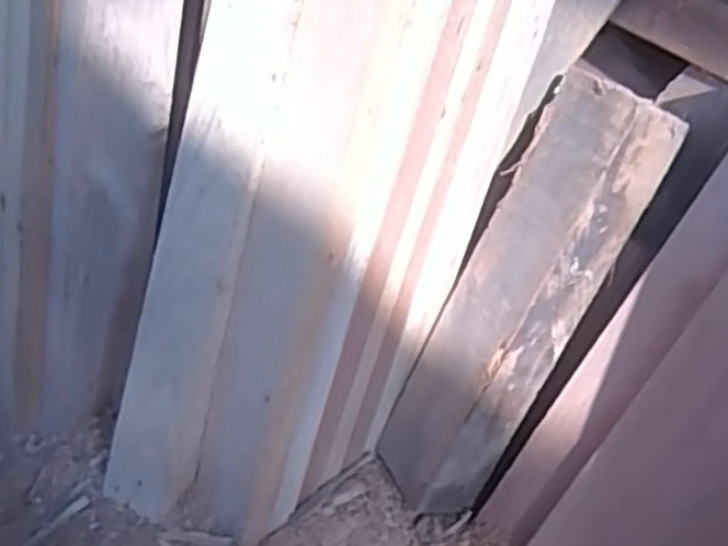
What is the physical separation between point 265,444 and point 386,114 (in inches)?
13.12

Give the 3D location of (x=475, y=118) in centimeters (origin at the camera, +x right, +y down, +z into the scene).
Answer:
(10.7, -14.8, 78.0)

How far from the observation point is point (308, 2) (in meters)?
0.647

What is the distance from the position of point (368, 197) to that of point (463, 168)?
15.4 cm

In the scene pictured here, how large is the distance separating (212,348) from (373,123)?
26.5cm

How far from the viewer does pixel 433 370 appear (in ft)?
2.886

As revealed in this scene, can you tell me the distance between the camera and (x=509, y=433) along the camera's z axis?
2.829ft

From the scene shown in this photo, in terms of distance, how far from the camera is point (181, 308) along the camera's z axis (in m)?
0.775

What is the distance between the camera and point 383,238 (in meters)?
0.730

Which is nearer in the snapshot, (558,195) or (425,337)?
(558,195)

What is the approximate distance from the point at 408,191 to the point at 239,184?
148 millimetres

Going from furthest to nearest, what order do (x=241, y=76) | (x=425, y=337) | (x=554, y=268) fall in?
(x=425, y=337), (x=554, y=268), (x=241, y=76)

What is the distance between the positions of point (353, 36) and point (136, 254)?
1.208ft

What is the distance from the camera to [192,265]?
0.758 meters

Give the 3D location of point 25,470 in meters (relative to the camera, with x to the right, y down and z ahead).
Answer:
(-0.363, 0.213, 0.892)

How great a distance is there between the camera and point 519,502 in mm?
846

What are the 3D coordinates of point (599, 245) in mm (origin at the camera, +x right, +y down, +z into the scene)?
(230, -27, 788)

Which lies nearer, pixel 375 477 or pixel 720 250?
pixel 720 250

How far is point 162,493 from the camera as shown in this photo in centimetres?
83.3

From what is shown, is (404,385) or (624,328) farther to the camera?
(404,385)

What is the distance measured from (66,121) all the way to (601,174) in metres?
0.496

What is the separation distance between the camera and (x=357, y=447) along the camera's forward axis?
910 mm

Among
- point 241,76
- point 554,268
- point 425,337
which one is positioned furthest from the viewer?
point 425,337
